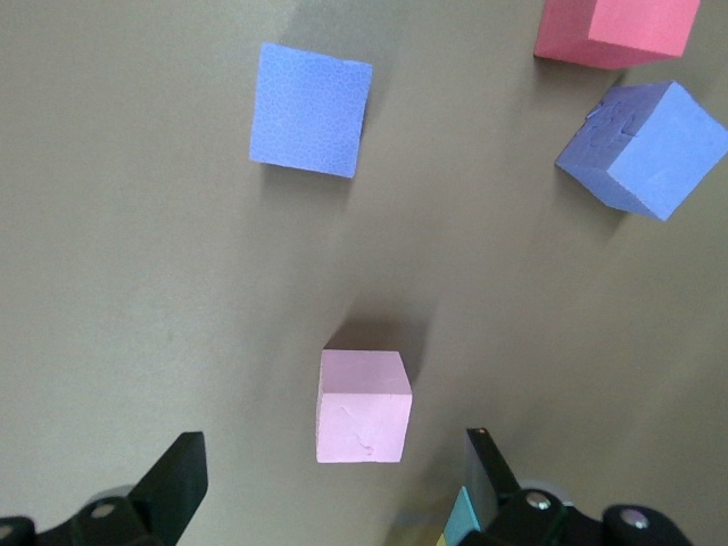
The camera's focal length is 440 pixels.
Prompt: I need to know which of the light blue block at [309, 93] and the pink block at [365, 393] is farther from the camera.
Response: pink block

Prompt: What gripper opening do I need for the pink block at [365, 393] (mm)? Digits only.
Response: 64

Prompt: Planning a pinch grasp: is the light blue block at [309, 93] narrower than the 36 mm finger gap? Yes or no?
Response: No.

